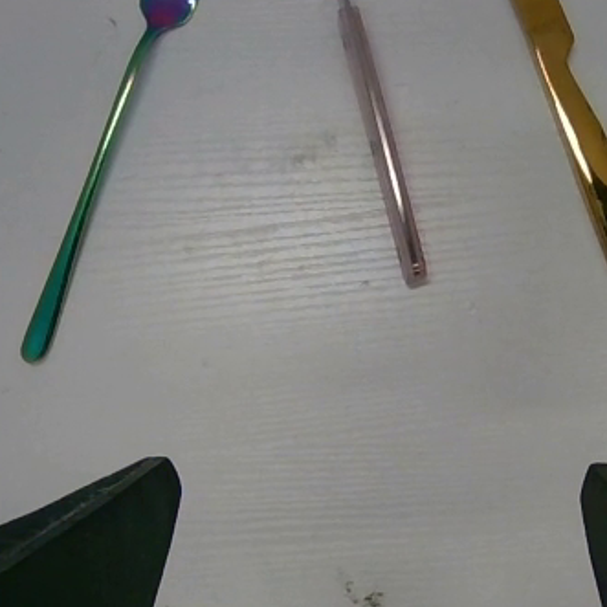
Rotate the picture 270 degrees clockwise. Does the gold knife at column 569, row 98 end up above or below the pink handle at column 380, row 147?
above
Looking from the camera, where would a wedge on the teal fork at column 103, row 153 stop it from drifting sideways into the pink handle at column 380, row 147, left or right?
right
